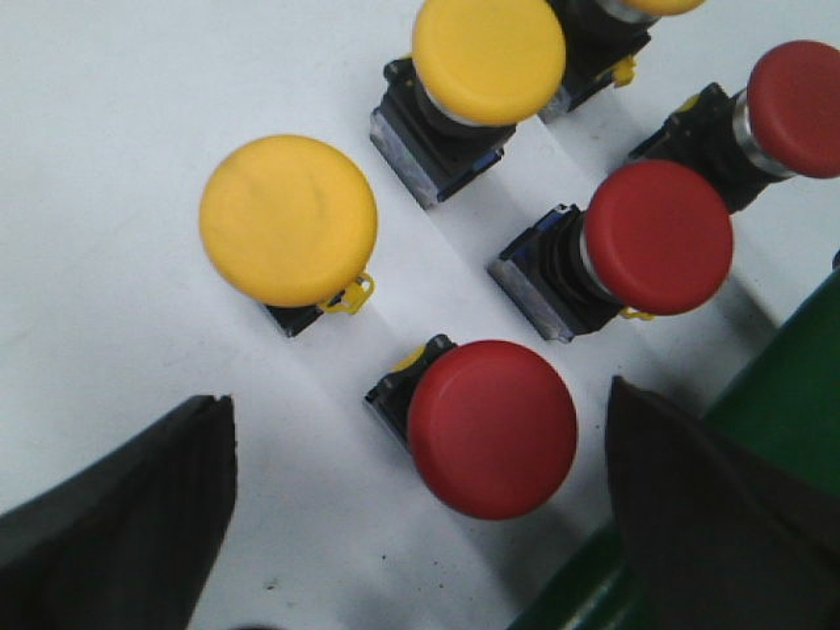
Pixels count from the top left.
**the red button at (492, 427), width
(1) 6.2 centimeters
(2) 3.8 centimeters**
2

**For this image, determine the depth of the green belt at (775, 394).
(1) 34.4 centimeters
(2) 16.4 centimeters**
2

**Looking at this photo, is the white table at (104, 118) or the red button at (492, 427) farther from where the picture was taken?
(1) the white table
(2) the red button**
1

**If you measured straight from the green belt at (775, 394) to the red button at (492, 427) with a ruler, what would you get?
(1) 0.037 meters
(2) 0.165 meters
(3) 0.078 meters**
3

